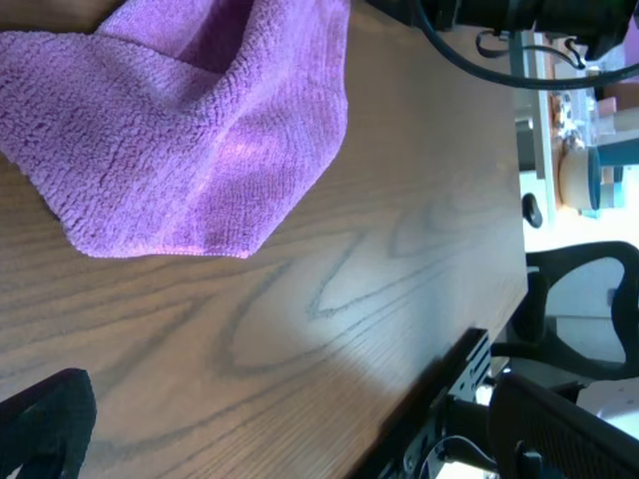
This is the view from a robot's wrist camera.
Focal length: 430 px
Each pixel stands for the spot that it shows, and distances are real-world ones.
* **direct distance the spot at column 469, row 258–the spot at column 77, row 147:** 573 millimetres.
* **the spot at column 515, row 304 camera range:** 866 millimetres.
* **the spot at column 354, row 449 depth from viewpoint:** 387 millimetres.
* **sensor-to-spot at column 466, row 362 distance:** 564 millimetres.
